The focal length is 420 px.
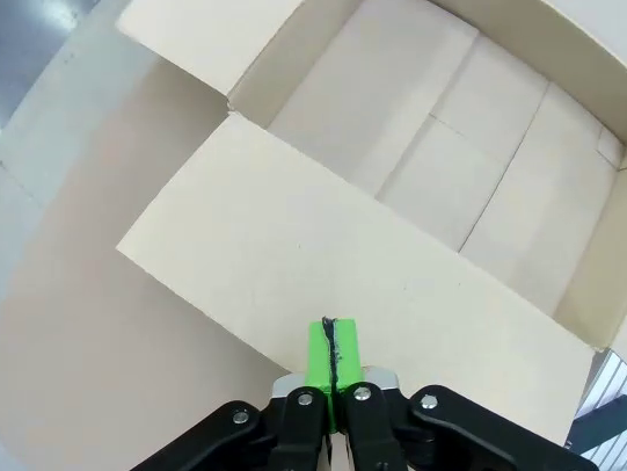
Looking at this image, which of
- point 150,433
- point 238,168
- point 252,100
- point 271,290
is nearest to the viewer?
point 271,290

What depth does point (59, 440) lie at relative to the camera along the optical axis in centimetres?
37.2

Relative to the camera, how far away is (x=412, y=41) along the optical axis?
15.76 inches

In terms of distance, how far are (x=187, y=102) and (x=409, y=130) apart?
225 millimetres

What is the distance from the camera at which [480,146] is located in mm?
389

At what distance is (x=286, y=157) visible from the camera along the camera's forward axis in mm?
288

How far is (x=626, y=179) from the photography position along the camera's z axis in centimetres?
36.2

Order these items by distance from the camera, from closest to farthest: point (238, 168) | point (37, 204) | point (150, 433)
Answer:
point (238, 168)
point (150, 433)
point (37, 204)

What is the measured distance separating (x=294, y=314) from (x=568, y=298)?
0.289m

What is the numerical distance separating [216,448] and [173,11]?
1.030 feet

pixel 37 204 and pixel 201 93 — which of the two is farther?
pixel 37 204

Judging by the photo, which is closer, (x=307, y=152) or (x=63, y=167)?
(x=307, y=152)

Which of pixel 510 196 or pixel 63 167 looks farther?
pixel 63 167

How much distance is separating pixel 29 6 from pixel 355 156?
192.8 cm

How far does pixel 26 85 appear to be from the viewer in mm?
1346

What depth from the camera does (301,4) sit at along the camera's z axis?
0.297m

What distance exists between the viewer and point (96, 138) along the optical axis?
1.314 ft

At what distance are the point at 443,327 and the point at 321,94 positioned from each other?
0.251 m

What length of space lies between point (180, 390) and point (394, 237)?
25.6 centimetres

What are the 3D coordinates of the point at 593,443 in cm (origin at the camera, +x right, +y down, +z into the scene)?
(42.7, 31.7, 47.9)

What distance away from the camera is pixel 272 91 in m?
0.352

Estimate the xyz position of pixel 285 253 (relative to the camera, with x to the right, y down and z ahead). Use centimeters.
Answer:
(-1.7, 1.1, 26.3)

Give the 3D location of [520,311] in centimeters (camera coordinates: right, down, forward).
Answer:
(15.1, 5.5, 27.7)
